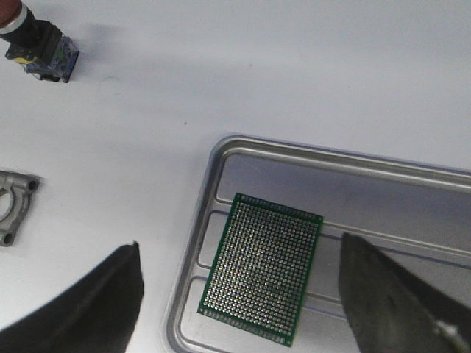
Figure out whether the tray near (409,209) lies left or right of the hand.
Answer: Looks like right.
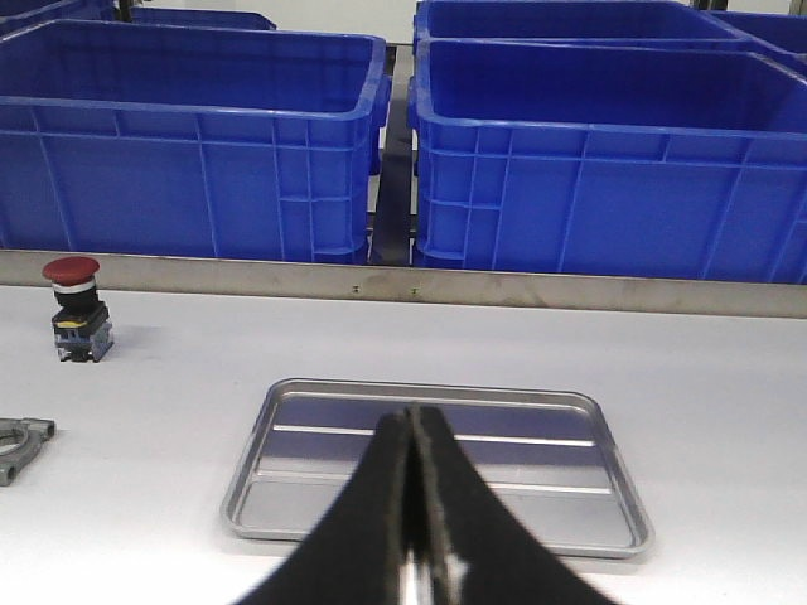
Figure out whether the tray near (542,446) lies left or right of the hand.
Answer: Looks like right.
